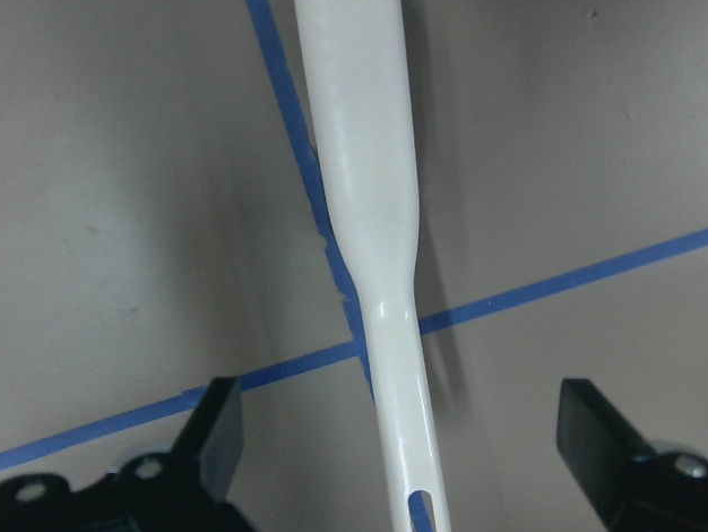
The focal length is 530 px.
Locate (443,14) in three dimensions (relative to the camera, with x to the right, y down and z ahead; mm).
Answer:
(42, -116, 243)

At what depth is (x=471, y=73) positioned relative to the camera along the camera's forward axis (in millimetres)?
252

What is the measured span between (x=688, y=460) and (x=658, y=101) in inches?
8.65

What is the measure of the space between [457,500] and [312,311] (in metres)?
0.153

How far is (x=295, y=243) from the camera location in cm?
26.8

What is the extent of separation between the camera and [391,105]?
0.200m

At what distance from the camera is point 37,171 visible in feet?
0.812

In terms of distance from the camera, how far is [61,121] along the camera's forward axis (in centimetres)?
24.2

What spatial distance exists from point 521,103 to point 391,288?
0.387ft

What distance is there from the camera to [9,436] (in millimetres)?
285

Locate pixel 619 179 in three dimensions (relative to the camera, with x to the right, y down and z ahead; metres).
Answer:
(0.138, -0.045, 0.274)

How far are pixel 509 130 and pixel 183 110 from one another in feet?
0.514

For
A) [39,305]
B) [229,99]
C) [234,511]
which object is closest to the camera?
[234,511]

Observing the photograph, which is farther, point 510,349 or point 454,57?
point 510,349

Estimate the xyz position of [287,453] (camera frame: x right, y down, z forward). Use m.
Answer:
(-0.038, 0.107, 0.303)

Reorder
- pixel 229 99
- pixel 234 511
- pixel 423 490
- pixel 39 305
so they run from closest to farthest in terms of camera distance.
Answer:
pixel 234 511 → pixel 423 490 → pixel 229 99 → pixel 39 305

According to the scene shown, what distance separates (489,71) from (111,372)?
0.804 ft

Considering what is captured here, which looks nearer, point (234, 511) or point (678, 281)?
point (234, 511)

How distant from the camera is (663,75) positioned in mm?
260

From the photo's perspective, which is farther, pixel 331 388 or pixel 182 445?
pixel 331 388

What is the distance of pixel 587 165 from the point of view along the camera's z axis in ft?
0.886

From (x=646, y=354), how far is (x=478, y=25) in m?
0.207

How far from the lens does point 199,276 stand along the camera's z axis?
26.9 cm
